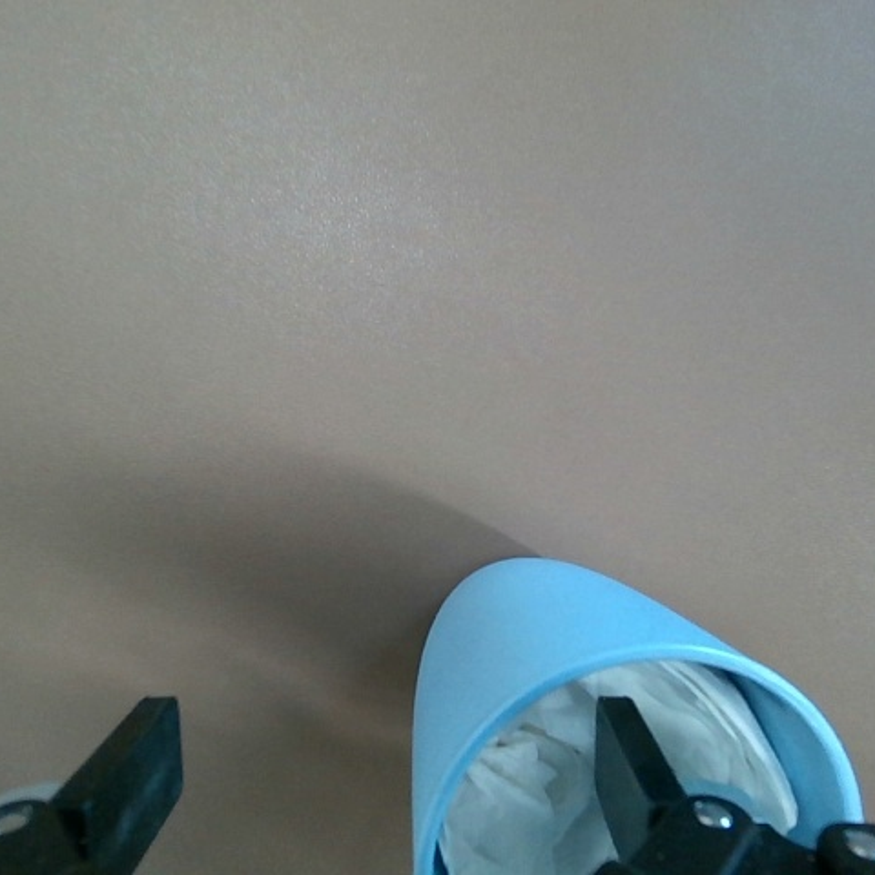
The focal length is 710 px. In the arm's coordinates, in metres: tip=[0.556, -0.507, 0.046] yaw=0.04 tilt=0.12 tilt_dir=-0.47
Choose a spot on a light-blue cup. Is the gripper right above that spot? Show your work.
Light-blue cup: pixel (527, 627)
Where the gripper would land: (382, 621)
Error right in the picture: about 0.032 m
Error up in the picture: about 0.021 m
Picture right, in the arm's axes = (cos(yaw), sin(yaw)) = (cos(0.04), sin(0.04)) = (0.999, 0.040)
Picture up, in the arm's axes = (-sin(yaw), cos(yaw)) = (-0.040, 0.999)
Move = error right * picture right + error up * picture up = 0.032 * (0.999, 0.040) + 0.021 * (-0.040, 0.999) = (0.031, 0.022) m
Target = tip + move = (0.556, -0.507) + (0.031, 0.022) = (0.587, -0.485) m
Distance to move = sqrt(0.031^2 + 0.022^2) = 0.038 m
Lined up (within 0.02 m)? 0.038 >= 0.02, so no
